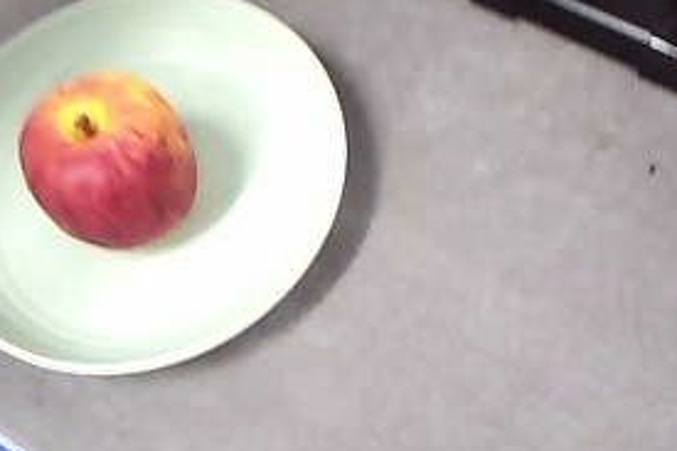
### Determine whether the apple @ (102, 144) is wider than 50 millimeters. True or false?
true

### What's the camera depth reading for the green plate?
504 millimeters

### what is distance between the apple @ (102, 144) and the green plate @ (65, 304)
84 millimeters

